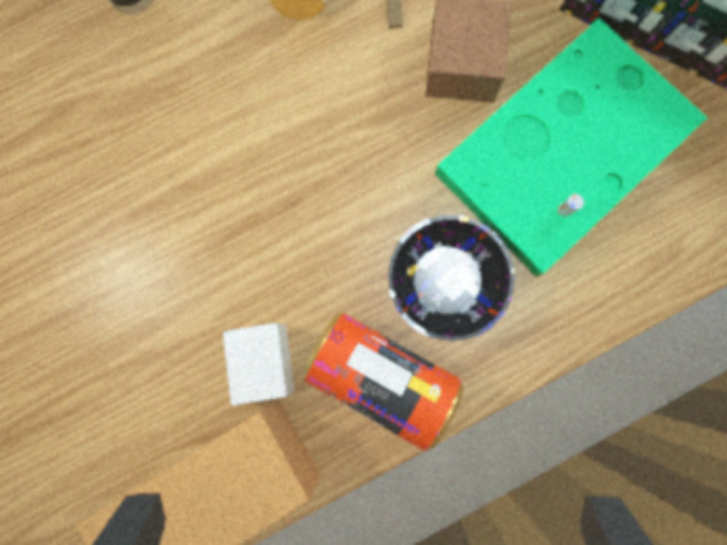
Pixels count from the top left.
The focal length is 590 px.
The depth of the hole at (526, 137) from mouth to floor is 0.4 cm.
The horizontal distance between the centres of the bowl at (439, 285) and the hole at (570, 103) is 19.5 cm.
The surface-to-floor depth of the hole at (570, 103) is 0.5 cm.
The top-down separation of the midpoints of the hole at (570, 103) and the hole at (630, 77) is 6.0 cm.
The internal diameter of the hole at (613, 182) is 1.8 cm.
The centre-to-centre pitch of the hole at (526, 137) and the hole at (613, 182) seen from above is 8.6 cm.
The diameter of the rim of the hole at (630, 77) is 2.6 cm.
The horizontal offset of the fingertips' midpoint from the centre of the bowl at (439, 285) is 10.6 cm.
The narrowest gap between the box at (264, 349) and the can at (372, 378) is 1.4 cm.
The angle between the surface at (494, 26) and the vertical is 90°.
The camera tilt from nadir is 7°.
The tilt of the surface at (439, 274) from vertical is 90°.
